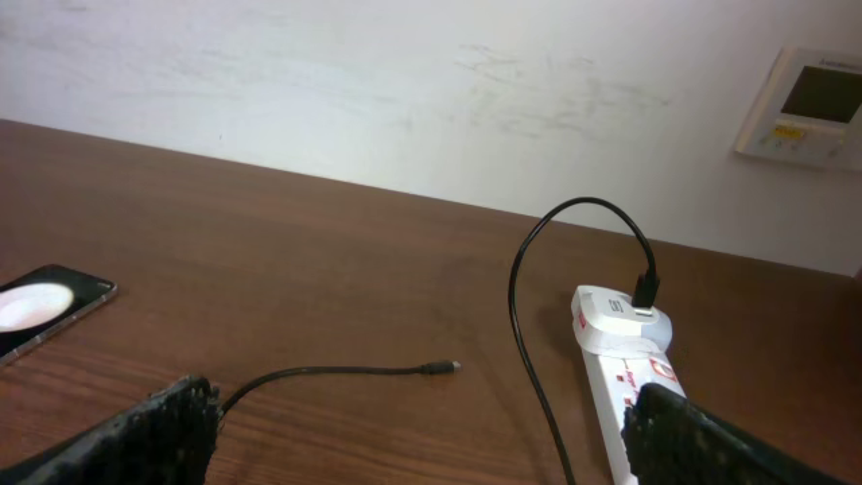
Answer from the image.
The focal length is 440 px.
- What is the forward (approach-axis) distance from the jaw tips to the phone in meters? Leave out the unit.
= 0.210
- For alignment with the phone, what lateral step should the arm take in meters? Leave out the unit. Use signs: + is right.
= -0.294
